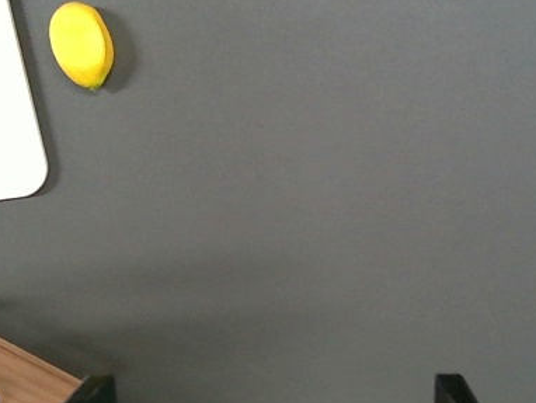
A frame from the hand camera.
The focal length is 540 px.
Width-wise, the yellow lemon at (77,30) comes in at 5.9 cm.
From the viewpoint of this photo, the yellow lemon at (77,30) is 53.5 cm away.
